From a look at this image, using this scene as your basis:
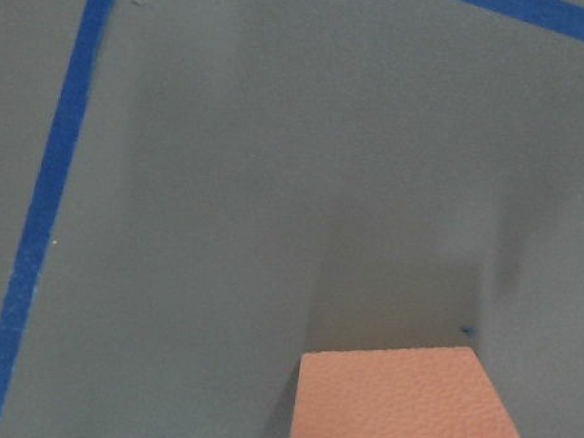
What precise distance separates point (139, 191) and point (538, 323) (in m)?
0.149

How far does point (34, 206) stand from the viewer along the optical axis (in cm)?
21.5

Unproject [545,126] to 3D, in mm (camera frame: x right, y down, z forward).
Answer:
(86, -31, 197)

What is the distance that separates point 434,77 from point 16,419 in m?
0.197

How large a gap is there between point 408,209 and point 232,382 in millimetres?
90

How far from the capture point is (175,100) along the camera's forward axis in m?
0.204

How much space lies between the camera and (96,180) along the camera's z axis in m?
0.212

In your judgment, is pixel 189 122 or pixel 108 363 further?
pixel 108 363

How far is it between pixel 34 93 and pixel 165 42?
49mm

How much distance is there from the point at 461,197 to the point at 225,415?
117 millimetres

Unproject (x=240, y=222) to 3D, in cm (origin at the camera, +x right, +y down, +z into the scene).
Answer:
(-1.8, 0.1, 21.2)

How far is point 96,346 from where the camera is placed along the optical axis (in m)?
0.225

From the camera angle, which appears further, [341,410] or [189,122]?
[189,122]

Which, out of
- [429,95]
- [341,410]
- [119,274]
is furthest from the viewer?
[119,274]

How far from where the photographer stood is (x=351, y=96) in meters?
0.200

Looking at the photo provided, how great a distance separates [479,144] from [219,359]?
12.0 centimetres

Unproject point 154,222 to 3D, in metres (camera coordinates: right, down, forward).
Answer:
(-0.048, 0.001, 0.214)

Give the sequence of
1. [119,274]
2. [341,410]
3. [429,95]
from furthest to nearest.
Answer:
[119,274] → [429,95] → [341,410]

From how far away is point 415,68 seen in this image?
196mm

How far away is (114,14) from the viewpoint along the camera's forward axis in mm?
200

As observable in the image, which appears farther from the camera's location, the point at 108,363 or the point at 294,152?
the point at 108,363

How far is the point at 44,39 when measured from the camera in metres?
0.203

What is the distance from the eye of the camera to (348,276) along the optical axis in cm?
21.3
